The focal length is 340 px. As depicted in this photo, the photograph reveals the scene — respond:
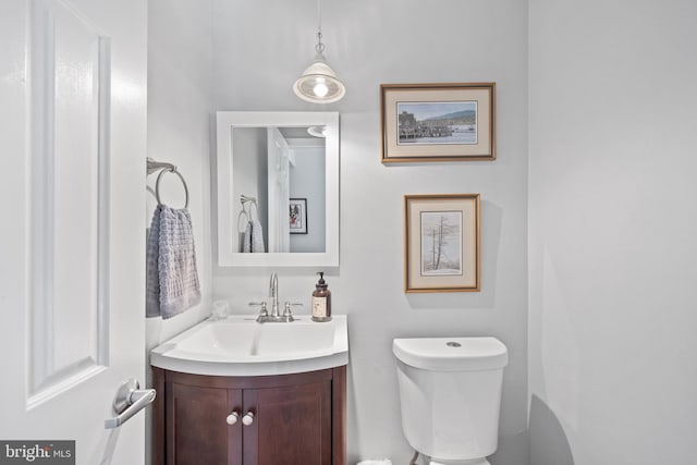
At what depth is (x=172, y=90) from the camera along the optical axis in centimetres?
129

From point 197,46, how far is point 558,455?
2279 mm

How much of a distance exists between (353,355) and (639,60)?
58.3 inches

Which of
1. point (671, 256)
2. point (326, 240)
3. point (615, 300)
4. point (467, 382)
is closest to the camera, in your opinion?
point (671, 256)

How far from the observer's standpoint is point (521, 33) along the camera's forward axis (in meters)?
1.59

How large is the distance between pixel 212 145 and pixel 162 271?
731 millimetres

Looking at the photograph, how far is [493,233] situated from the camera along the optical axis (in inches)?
62.8

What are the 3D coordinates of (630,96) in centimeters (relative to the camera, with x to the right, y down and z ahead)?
(85, -41, 103)

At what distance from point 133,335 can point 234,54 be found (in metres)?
1.38

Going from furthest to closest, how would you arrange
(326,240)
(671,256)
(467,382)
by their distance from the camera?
1. (326,240)
2. (467,382)
3. (671,256)

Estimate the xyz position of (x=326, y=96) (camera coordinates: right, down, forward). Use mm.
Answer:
(-95, -582, 1447)

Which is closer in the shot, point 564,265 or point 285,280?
point 564,265

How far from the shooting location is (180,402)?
1.13 m

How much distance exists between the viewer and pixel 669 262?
915 millimetres

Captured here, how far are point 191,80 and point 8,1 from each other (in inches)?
41.3

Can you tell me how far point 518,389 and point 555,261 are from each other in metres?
0.65

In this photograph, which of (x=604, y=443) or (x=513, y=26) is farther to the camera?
(x=513, y=26)

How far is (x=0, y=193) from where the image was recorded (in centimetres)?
44

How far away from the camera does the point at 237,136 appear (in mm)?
1596

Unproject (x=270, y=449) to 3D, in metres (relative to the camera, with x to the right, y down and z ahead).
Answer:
(-0.25, 0.70, 1.10)

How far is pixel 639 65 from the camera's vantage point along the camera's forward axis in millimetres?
992

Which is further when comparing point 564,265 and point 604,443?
point 564,265

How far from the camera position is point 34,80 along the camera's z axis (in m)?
0.49
